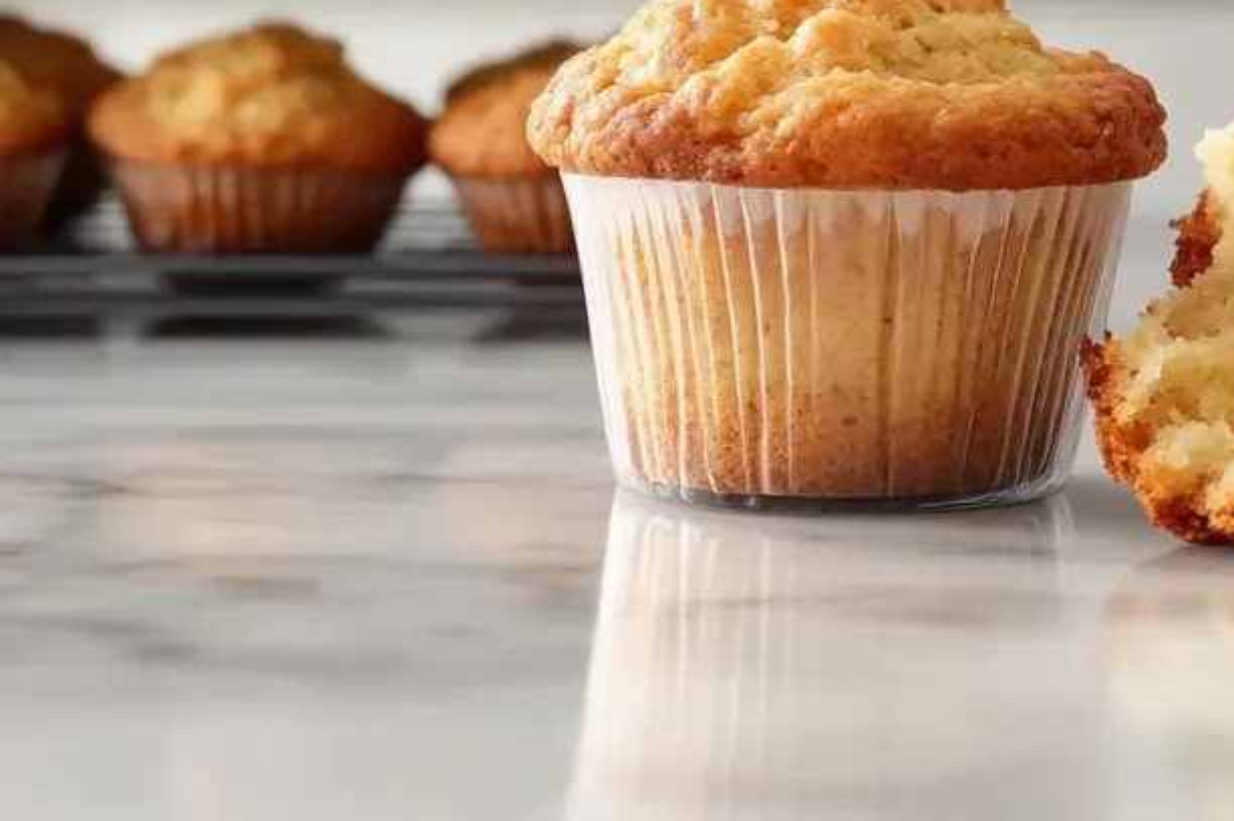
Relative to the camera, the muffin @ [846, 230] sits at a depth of 21 inches.
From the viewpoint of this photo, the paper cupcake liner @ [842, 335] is 21 inches away.
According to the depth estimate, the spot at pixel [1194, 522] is 20 inches from the camera.
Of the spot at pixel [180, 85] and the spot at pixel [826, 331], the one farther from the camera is the spot at pixel [180, 85].
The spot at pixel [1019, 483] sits 21 inches from the camera.
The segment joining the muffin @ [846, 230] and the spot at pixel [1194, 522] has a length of 2 inches.
